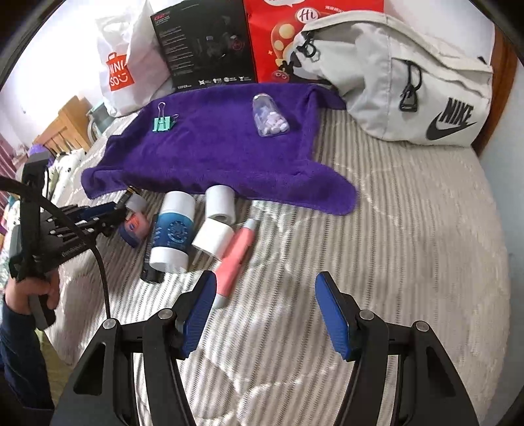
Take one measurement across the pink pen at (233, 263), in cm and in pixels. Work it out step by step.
True span ≈ 1.9 cm
Edges: (222, 258), (242, 267)
Apparent span = √((242 - 222)² + (267 - 258)²) = 22 px
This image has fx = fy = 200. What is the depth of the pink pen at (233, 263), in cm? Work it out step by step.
Distance = focal length × true span / apparent span = 200 × 1.9 / 22 = 17.3 cm
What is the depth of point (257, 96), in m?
0.26
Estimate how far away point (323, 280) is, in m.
0.10
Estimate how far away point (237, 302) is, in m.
0.16
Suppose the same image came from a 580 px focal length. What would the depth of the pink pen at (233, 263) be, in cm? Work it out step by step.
Distance = focal length × true span / apparent span = 580 × 1.9 / 22 = 50.1 cm
